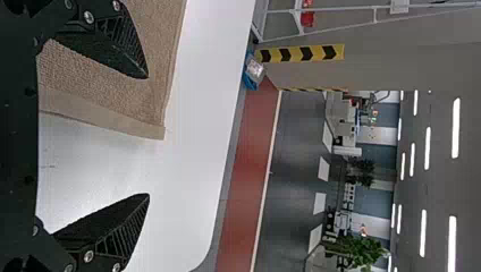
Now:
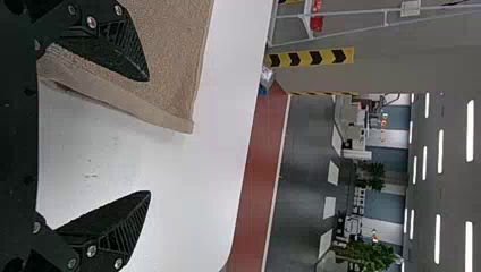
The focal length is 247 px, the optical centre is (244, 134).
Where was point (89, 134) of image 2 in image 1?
[45, 121]
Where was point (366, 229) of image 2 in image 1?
[356, 224]
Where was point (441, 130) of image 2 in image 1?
[429, 128]
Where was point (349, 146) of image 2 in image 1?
[340, 143]
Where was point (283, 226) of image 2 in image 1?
[273, 221]
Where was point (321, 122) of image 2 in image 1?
[312, 119]
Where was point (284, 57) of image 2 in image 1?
[274, 52]
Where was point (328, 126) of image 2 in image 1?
[319, 122]
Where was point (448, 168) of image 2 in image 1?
[434, 165]
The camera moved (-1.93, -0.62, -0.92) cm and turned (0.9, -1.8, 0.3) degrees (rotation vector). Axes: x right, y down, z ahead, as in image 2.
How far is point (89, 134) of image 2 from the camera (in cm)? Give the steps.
Same point in image 1: (45, 121)
Lens distortion: small
Corrected for the turn = (45, 121) rotated by (-0.9, 1.8, -0.3) degrees = (58, 126)
Shift in x = 58 - 89 = -31 px
Pixels from centre = 58 - 244 = -186 px
Depth = (focal length · move right - pixels from centre · move ahead) / shift = (247 · (-1.93) - (-186) · (-0.92)) / (-31) = (-476.71 - 171.12) / (-31) = -647.83 / (-31) = 20.9 cm
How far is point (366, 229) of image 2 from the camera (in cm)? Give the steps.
Same point in image 1: (356, 224)
Lens distortion: small
Corrected for the turn = (356, 224) rotated by (-0.9, 1.8, -0.3) degrees = (367, 229)
Shift in x = 367 - 366 = 1 px, too small to triangulate
Depth ≈ 1309.5 cm
